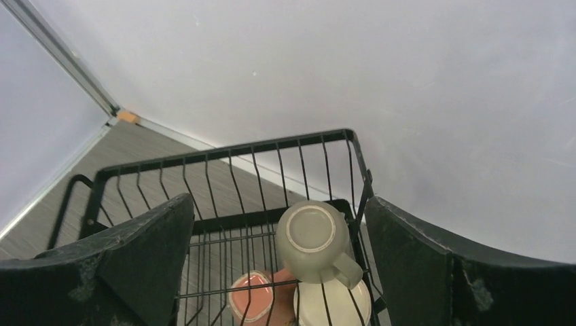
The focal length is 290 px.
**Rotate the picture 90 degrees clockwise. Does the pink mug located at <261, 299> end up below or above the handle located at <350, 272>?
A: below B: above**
B: above

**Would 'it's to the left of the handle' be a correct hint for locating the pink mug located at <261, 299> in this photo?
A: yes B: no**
A: yes

